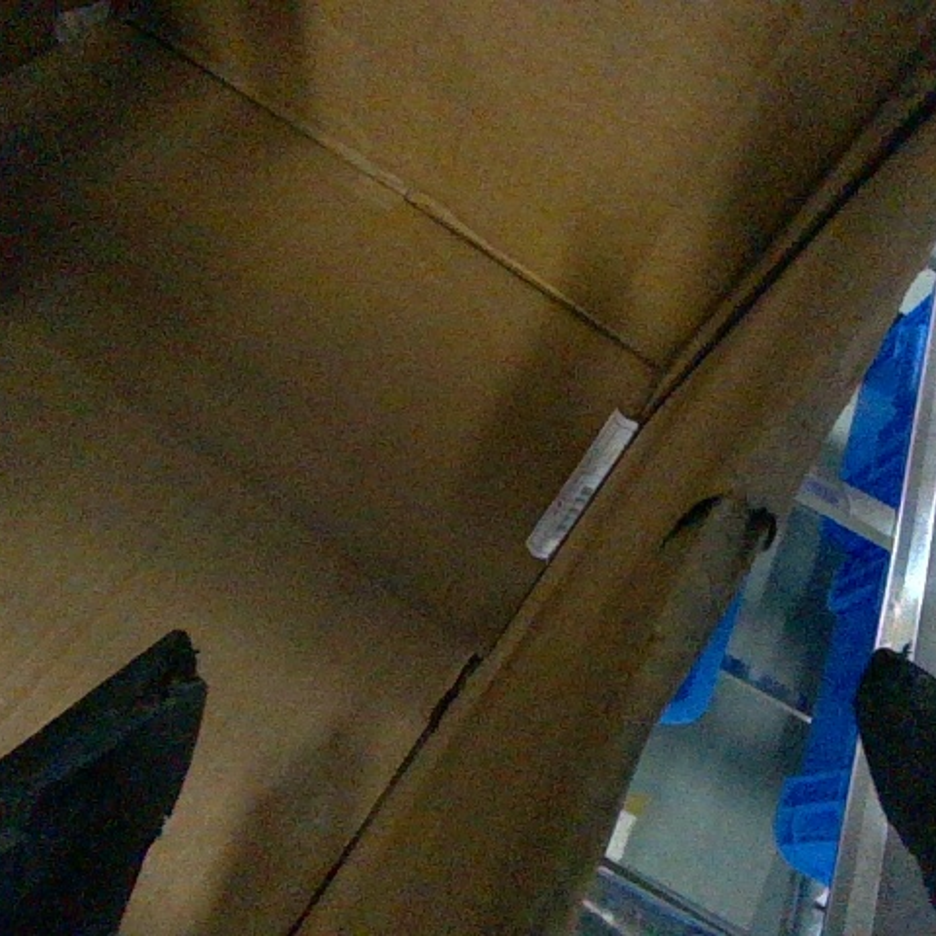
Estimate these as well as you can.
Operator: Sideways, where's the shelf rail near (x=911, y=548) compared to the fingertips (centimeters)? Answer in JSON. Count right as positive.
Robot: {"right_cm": 22.0}
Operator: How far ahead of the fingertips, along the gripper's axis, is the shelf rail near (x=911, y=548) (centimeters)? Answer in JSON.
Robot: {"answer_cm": 25.5}
